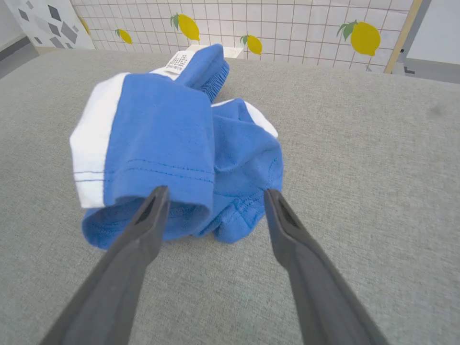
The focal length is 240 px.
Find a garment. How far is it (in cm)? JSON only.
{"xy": [154, 139], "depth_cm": 13.1}
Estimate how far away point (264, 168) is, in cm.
17.5
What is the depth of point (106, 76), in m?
0.38
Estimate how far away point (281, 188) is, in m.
0.19
